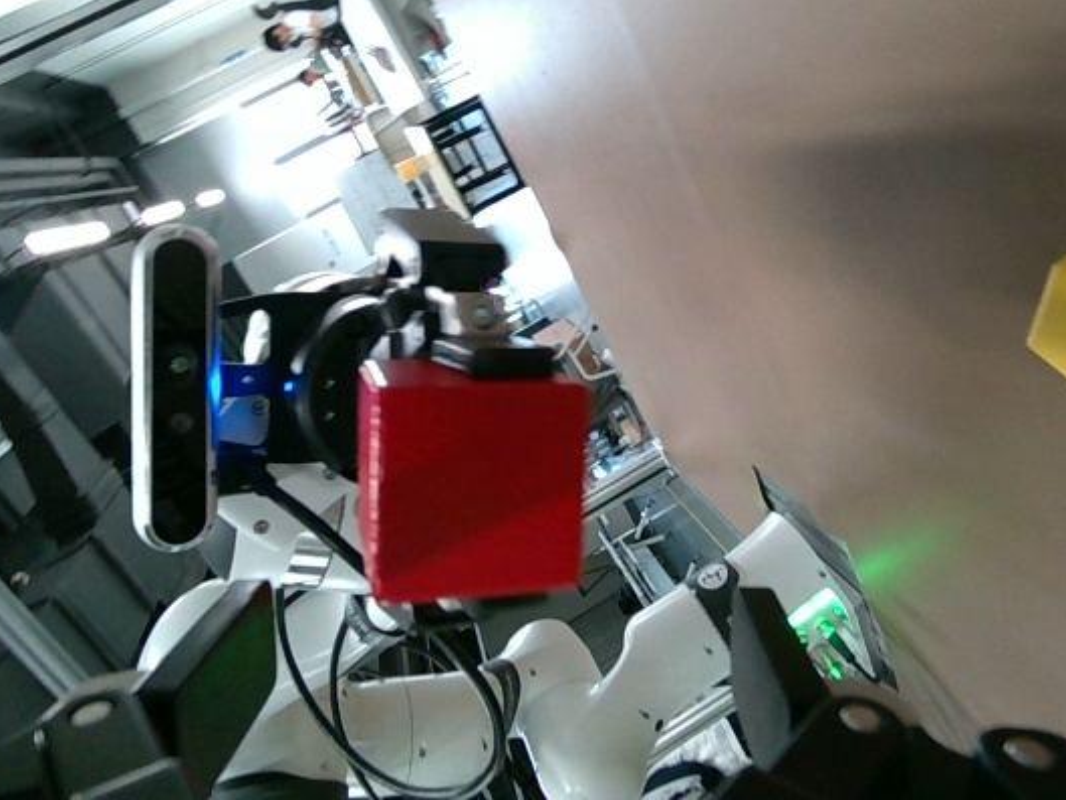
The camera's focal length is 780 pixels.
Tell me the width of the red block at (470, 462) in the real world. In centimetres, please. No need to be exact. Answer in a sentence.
The red block at (470, 462) measures 6 cm across.

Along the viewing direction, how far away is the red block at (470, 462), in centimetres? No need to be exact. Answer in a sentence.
The distance from the camera to the red block at (470, 462) is 21 cm.

